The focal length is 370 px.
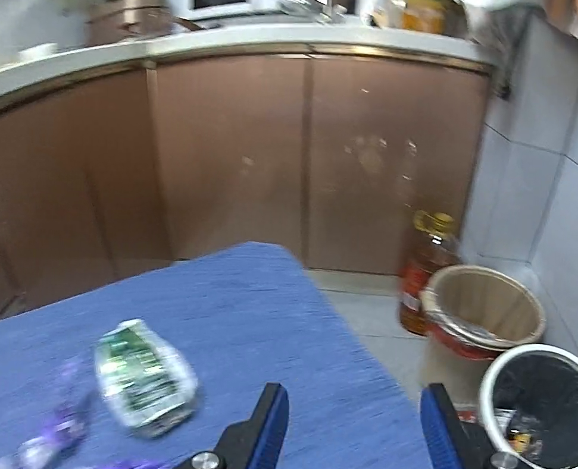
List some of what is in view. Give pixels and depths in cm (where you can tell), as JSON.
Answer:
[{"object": "beige bin", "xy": [486, 309], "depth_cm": 81.9}, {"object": "white bin", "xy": [548, 411], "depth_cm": 51.0}, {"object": "blue-cloth table", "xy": [253, 324], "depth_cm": 39.5}, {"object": "oil bottle", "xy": [429, 271]}]

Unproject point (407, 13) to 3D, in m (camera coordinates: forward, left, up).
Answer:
(1.121, -0.382, 0.834)

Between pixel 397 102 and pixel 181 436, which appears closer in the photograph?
pixel 181 436

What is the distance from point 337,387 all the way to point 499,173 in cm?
66.3

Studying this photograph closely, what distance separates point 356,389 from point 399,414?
0.157ft

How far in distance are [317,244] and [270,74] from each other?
514mm

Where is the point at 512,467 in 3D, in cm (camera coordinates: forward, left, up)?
(5.7, -4.8, -5.1)

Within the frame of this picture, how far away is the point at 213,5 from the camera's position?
1.26 metres

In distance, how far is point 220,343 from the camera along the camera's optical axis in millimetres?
371

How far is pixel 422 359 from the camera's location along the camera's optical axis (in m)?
0.83

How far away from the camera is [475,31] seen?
65.0 centimetres

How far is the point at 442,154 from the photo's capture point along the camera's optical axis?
88.5cm

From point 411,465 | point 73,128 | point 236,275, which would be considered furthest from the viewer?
point 73,128

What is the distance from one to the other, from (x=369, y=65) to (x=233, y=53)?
13.48 inches

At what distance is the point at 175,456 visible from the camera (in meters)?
0.26

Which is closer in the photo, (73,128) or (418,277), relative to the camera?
(73,128)

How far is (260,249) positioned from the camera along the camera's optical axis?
52.7 cm

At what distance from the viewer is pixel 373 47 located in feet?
2.60
